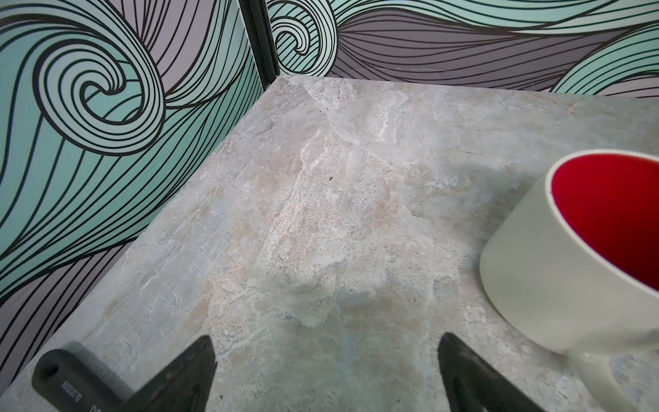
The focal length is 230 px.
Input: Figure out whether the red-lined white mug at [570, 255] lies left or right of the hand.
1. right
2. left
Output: 1.
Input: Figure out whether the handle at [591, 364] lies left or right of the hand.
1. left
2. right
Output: 2.
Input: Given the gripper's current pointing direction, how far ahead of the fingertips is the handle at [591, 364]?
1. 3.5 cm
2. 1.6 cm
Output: 2.
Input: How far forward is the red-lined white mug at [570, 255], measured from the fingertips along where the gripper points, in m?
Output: 0.017 m
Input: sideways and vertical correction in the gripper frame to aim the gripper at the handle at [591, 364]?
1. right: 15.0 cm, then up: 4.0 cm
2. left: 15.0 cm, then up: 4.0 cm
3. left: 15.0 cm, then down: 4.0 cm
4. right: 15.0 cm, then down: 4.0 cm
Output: 4.
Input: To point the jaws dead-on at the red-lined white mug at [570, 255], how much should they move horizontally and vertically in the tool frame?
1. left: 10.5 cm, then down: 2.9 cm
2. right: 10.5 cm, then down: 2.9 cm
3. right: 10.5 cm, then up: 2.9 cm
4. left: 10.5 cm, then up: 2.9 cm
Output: 3.
